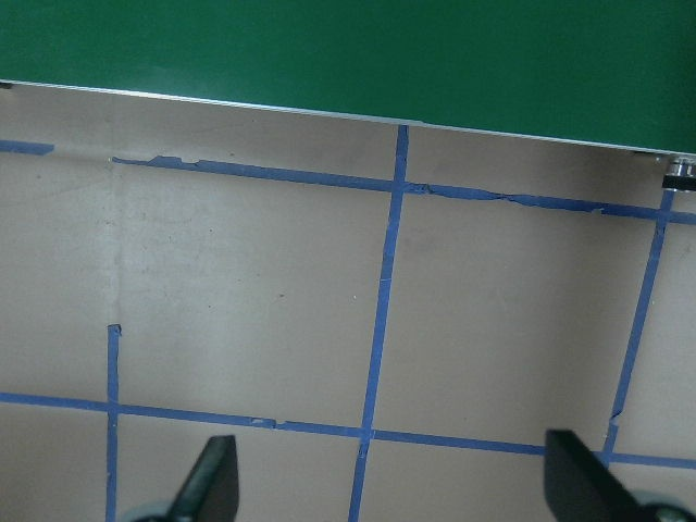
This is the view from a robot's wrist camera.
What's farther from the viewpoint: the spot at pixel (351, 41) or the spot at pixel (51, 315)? spot at pixel (51, 315)
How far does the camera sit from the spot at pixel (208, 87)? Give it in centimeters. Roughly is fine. 36
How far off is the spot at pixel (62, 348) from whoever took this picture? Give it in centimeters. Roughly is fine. 48
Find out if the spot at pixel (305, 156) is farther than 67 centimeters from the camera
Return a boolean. false
